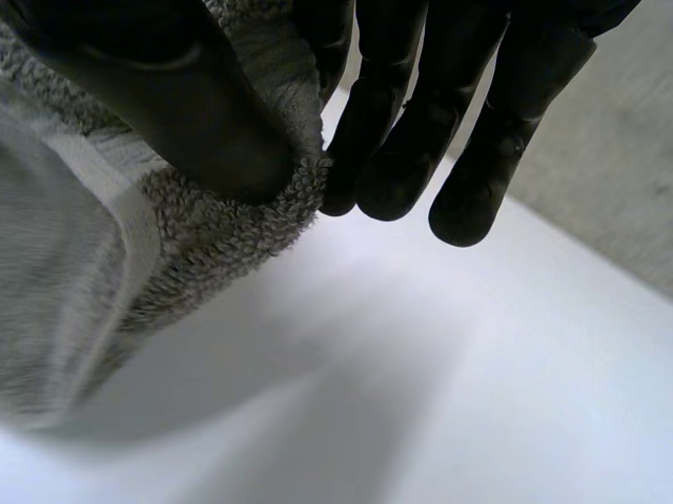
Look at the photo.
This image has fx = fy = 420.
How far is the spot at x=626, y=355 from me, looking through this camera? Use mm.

395 millimeters from the camera.

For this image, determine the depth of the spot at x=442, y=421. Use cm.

Approximately 27.9 centimeters.

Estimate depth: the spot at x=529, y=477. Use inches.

10.6 inches, roughly.

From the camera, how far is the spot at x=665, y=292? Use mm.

It's roughly 527 millimeters from the lens.

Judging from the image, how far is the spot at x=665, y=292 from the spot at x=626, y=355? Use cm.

About 20.0 centimeters.

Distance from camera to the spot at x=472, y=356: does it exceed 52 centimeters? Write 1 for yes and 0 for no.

0

